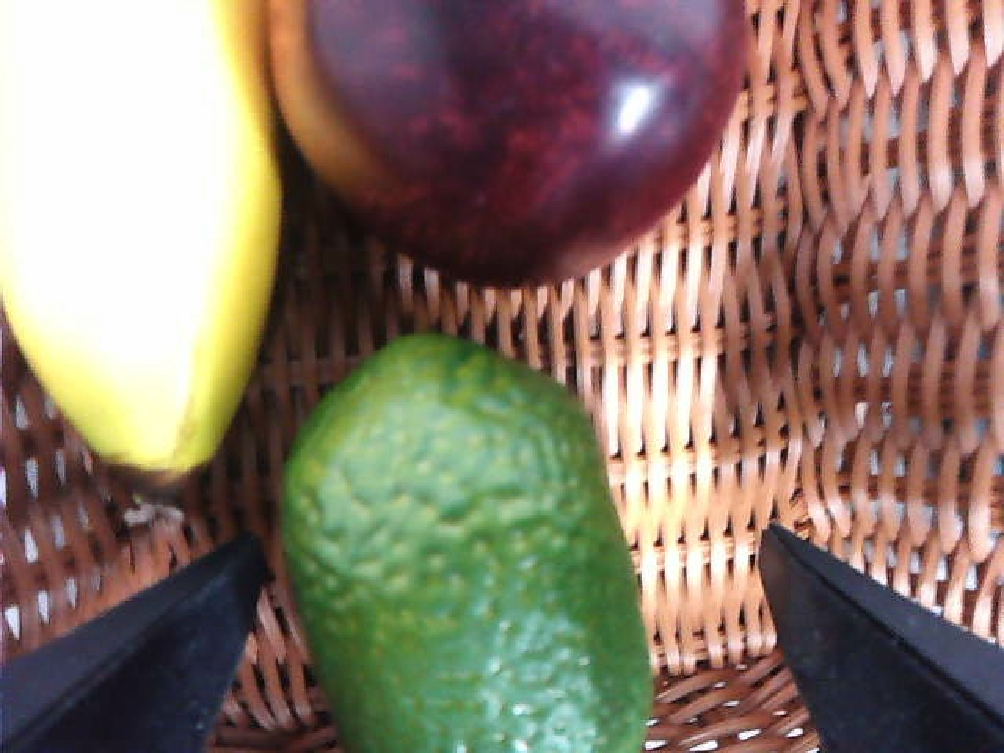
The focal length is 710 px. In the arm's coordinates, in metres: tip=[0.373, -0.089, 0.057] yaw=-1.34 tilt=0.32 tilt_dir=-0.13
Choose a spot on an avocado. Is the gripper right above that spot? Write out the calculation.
Avocado: pixel (458, 557)
Where the gripper would land: (519, 548)
Gap right in the picture ≈ -0.012 m
Gap up in the picture ≈ 0.008 m
Picture right, in the arm's axes = (cos(yaw), sin(yaw)) = (cos(-1.34), sin(-1.34)) = (0.229, -0.973)
Picture up, in the arm's axes = (-sin(yaw), cos(yaw)) = (0.973, 0.229)
Move = gap right * picture right + gap up * picture up = -0.012 * (0.229, -0.973) + 0.008 * (0.973, 0.229) = (0.005, 0.014) m
New position = tip + move = (0.373, -0.089) + (0.005, 0.014) = (0.378, -0.075) m
Length of the move = sqrt(0.005^2 + 0.014^2) = 0.015 m
Lined up (within 0.02 m)? 0.015 < 0.02, so yes
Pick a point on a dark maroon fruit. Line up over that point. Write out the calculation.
Dark maroon fruit: pixel (507, 140)
Where the gripper would land: (519, 548)
Gap right in the picture ≈ -0.004 m
Gap up in the picture ≈ 0.060 m
Picture right, in the arm's axes = (cos(yaw), sin(yaw)) = (cos(-1.34), sin(-1.34)) = (0.229, -0.973)
Picture up, in the arm's axes = (-sin(yaw), cos(yaw)) = (0.973, 0.229)
Move = gap right * picture right + gap up * picture up = -0.004 * (0.229, -0.973) + 0.060 * (0.973, 0.229) = (0.057, 0.018) m
New position = tip + move = (0.373, -0.089) + (0.057, 0.018) = (0.430, -0.071) m
Length of the move = sqrt(0.057^2 + 0.018^2) = 0.060 m
Lined up before the move (within 0.02 m)? 0.060 >= 0.02, so no
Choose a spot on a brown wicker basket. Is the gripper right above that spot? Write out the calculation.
Brown wicker basket: pixel (789, 356)
Where the gripper would land: (519, 548)
Gap right in the picture ≈ 0.062 m
Gap up in the picture ≈ 0.032 m
Picture right, in the arm's axes = (cos(yaw), sin(yaw)) = (cos(-1.34), sin(-1.34)) = (0.229, -0.973)
Picture up, in the arm's axes = (-sin(yaw), cos(yaw)) = (0.973, 0.229)
Move = gap right * picture right + gap up * picture up = 0.062 * (0.229, -0.973) + 0.032 * (0.973, 0.229) = (0.045, -0.053) m
New position = tip + move = (0.373, -0.089) + (0.045, -0.053) = (0.418, -0.142) m
Length of the move = sqrt(0.045^2 + (-0.053)^2) = 0.070 m
Lined up (within 0.02 m)? 0.070 >= 0.02, so no
